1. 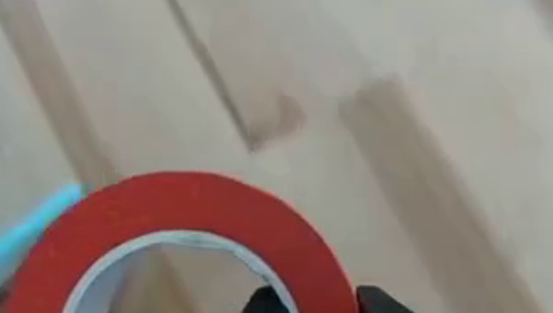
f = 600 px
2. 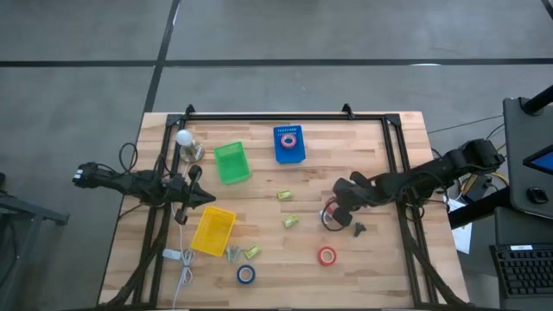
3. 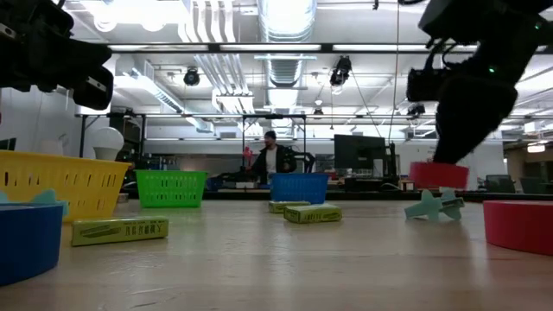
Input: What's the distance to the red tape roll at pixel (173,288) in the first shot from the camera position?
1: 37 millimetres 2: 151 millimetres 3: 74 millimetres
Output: 2: 151 millimetres
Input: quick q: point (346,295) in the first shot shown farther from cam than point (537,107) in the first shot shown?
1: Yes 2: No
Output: 2: No
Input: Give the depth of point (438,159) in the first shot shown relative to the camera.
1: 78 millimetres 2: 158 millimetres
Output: 2: 158 millimetres
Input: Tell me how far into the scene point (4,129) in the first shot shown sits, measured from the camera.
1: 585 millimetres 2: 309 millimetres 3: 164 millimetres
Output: 3: 164 millimetres
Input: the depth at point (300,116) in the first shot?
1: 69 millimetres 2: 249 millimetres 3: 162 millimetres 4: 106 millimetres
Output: 3: 162 millimetres
